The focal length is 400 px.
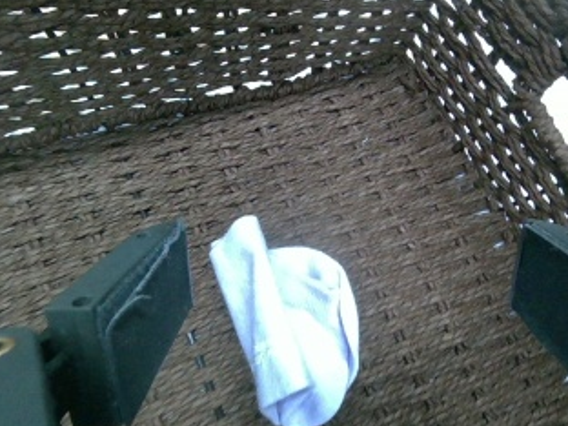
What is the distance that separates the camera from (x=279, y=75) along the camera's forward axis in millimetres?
240

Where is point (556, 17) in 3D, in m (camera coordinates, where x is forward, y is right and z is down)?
(0.153, 0.112, -0.080)

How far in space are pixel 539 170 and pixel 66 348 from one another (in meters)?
0.208

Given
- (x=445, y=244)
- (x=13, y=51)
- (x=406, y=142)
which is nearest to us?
(x=13, y=51)

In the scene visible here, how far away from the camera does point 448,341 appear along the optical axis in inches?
7.97

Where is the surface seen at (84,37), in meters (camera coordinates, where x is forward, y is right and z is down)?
(0.168, -0.081, -0.072)

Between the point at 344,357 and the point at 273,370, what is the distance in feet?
0.135

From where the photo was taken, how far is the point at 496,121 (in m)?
0.203

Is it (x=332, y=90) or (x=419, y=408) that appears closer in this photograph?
(x=419, y=408)

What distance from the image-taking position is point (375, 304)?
206 mm

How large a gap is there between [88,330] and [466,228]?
213mm

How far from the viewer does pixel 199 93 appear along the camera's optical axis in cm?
23.2

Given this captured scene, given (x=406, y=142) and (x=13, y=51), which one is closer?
(x=13, y=51)

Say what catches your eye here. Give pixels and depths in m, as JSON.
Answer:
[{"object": "brown wicker basket", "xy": [490, 113], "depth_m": 0.206}, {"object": "white rolled sock", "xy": [292, 332], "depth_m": 0.159}]

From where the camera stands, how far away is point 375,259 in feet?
0.703

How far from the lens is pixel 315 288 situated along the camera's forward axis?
18.7cm

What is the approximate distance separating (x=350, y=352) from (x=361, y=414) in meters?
0.037

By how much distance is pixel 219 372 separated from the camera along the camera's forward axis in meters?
0.190
